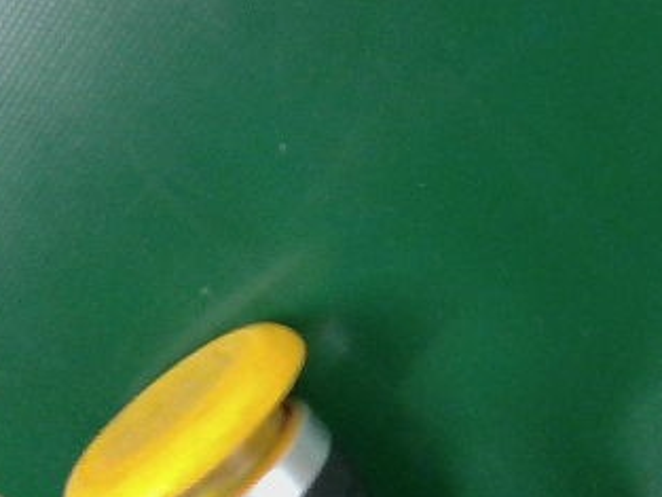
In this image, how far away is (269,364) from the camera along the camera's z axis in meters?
0.13

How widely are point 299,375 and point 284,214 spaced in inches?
0.98

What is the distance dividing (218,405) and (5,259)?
43 mm

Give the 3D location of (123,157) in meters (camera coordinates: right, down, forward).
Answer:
(-0.029, -0.013, 0.140)

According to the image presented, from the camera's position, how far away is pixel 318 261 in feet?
0.46

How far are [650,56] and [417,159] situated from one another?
0.03 m

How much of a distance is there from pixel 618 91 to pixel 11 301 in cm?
9.2

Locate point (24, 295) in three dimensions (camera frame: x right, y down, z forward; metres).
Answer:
(-0.046, 0.007, 0.147)

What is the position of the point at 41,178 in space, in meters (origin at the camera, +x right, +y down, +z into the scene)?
(-0.042, -0.010, 0.142)

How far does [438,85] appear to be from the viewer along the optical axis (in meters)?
0.13

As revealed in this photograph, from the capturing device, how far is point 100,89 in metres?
0.14

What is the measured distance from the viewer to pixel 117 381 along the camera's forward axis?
0.15 m

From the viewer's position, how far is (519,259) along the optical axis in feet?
0.45

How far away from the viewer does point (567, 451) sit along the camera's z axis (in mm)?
146

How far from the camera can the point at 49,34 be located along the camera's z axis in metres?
0.14

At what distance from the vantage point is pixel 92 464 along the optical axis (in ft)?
0.45

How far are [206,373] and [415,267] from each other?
0.108ft

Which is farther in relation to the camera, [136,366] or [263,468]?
[136,366]
